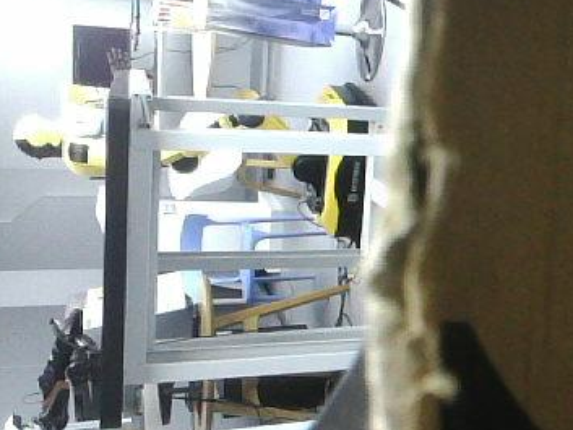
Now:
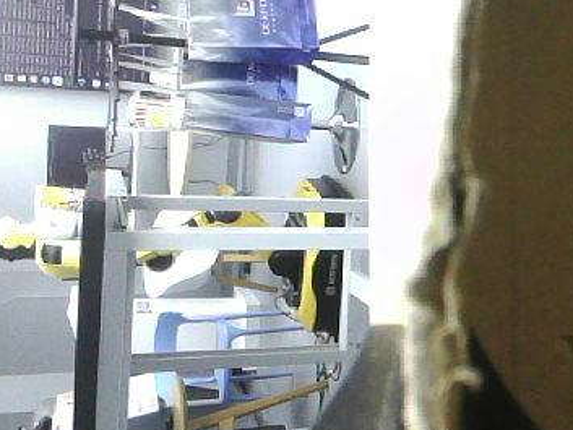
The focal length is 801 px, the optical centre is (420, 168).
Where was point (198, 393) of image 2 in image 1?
[224, 292]
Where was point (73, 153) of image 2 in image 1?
[98, 53]
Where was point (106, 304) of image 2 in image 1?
[132, 202]
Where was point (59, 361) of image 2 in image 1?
[88, 257]
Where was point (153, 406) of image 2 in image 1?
[180, 303]
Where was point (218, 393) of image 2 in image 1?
[242, 293]
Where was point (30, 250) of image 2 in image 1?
[57, 148]
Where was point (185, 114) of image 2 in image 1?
[209, 14]
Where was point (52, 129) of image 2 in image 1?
[76, 28]
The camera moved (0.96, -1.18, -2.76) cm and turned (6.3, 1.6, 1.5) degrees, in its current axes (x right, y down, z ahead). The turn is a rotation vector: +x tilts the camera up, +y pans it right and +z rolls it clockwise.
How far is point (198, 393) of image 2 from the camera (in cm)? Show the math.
Match in image 1: (224, 292)
Lens distortion: small
Without the rotation = (224, 292) rotated by (-6.3, -1.6, -1.5) degrees = (200, 391)
Disparity in x = 200 - 198 = 2 px, too small to triangulate
Depth by eye: about 453.5 cm
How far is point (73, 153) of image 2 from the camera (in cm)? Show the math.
Match in image 1: (98, 53)
Lens distortion: small
Without the rotation = (98, 53) rotated by (-6.3, -1.6, -1.5) degrees = (73, 150)
Disparity in y = 150 - 153 = -3 px, too small to triangulate
Depth by eye: about 552.1 cm
